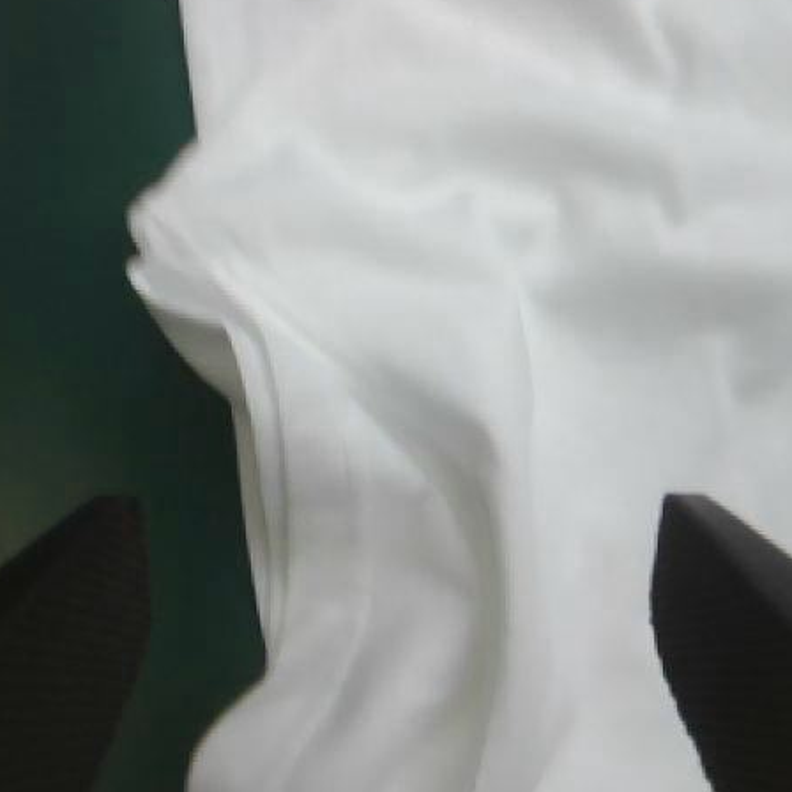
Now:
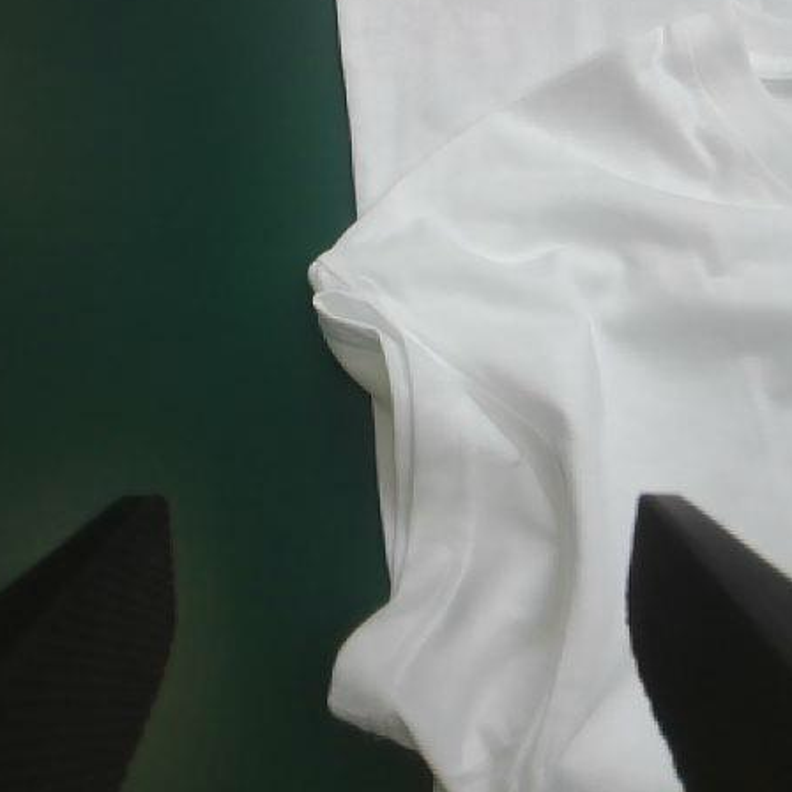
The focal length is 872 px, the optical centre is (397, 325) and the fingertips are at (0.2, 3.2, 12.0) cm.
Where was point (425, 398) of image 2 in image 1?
[297, 414]
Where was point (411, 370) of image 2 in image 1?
[276, 373]
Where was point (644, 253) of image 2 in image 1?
[584, 193]
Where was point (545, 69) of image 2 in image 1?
out of view
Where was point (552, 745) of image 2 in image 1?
out of view
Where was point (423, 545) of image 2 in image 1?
[305, 602]
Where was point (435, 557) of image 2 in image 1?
[322, 618]
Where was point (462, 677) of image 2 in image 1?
[358, 785]
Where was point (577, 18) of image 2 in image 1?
out of view
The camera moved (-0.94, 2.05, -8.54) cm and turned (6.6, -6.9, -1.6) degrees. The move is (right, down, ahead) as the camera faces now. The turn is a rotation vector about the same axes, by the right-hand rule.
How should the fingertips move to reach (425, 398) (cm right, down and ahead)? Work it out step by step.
Same point in image 1: (297, 414)
Lens distortion: small
With the camera's turn undone = (297, 414) rotated by (-6.6, 6.9, 1.6) degrees = (398, 515)
Disparity in y = 515 - 398 = 117 px
Pixels from centre = 515 - 325 = 190 px
Depth = (focal length * move down - pixels from centre * move ahead) / disparity = (872 * 2.05 - 190 * (-8.54)) / 117 = (1787.6 - (-1622.6)) / 117 = 3410.2 / 117 = 29.1 cm
Right of the camera = (x - centre x) * depth / focal length = (425 - 397) * 29.1 / 872 = 0.9 cm
Down from the camera = (y - centre y) * depth / focal length = (398 - 325) * 29.1 / 872 = 2.4 cm
Offset = (right, down, depth) - fingertips = (0.9, 2.4, 29.1) - (0.2, 3.2, 12.0) = (0.7, -0.8, 17.1) cm
If I closed now, would that point be between the fingertips? no
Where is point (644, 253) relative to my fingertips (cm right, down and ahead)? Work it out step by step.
Same point in image 1: (584, 193)
Lens distortion: small
With the camera's turn undone = (584, 193) rotated by (-6.6, 6.9, 1.6) degrees = (697, 299)
Disparity in x = 697 - 644 = 53 px
Pixels from centre = 697 - 397 = 300 px
Depth = (focal length * move right - pixels from centre * move ahead) / disparity = (872 * (-0.94) - 300 * (-8.54)) / 53 = (-819.68 - (-2562)) / 53 = 1742.32 / 53 = 32.9 cm
Right of the camera = (x - centre x) * depth / focal length = (644 - 397) * 32.9 / 872 = 9.3 cm
Down from the camera = (y - centre y) * depth / focal length = (253 - 325) * 32.9 / 872 = -2.7 cm
Offset = (right, down, depth) - fingertips = (9.3, -2.7, 32.9) - (0.2, 3.2, 12.0) = (9.1, -5.9, 20.9) cm
If I closed now, would that point be between the fingertips? no
